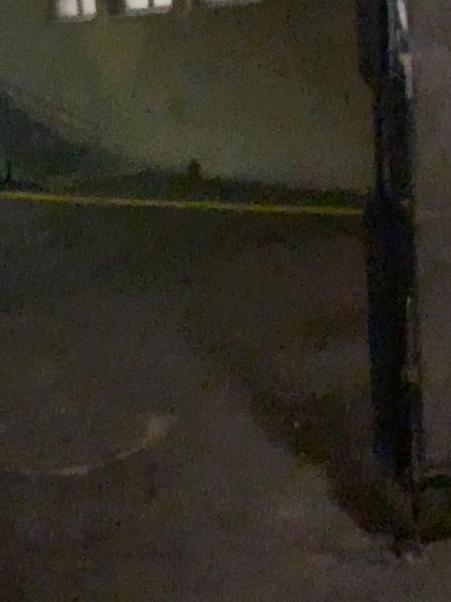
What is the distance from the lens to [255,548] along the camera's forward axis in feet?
11.5

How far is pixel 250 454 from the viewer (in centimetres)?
421

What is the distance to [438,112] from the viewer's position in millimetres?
3214

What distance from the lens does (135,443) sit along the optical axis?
439cm

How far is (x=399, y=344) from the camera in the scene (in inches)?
130

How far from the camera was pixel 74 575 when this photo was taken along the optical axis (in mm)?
3377
